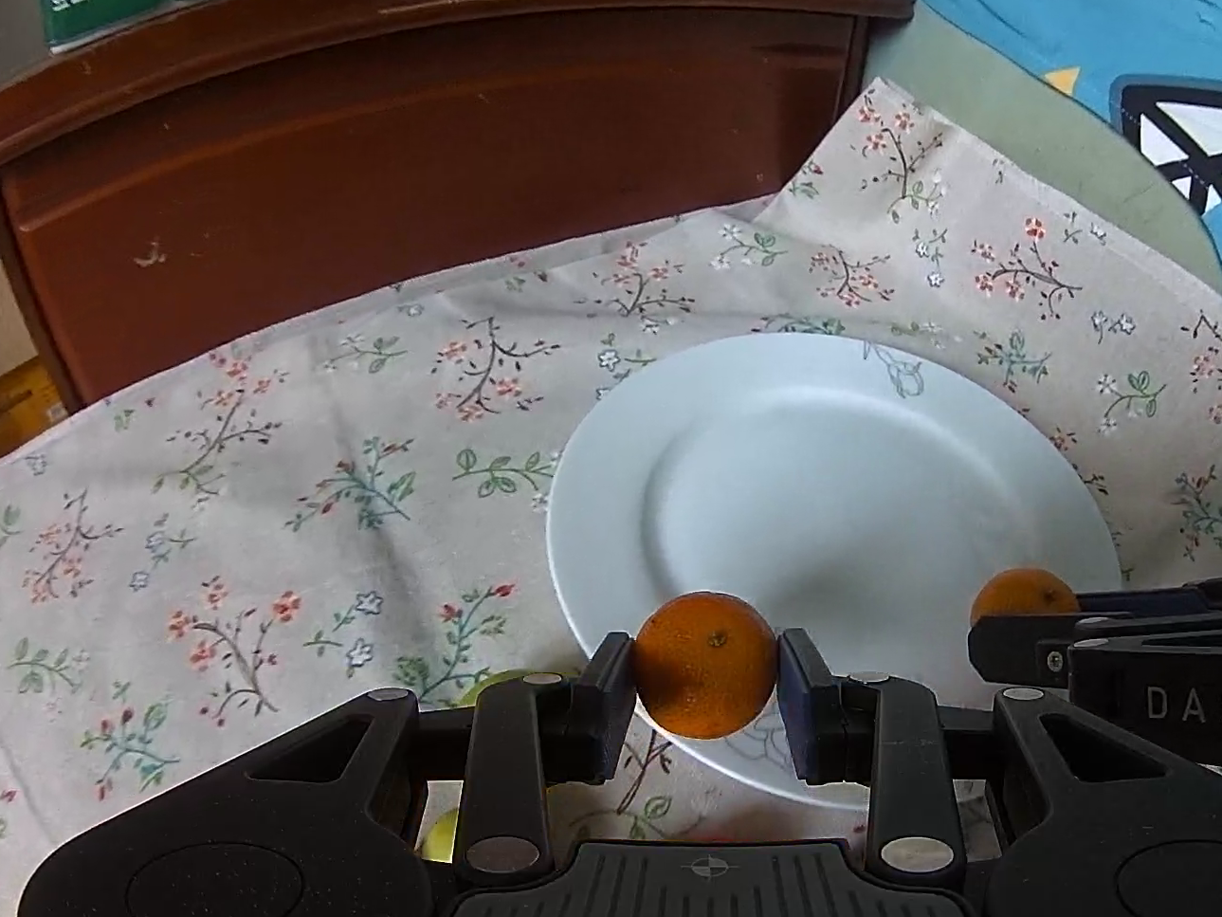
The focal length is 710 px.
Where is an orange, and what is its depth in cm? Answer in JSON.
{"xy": [707, 654], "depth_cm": 14.3}
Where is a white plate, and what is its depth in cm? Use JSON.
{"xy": [849, 487], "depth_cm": 26.1}
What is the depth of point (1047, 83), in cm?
28.2
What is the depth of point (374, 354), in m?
0.28
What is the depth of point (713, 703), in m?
0.14
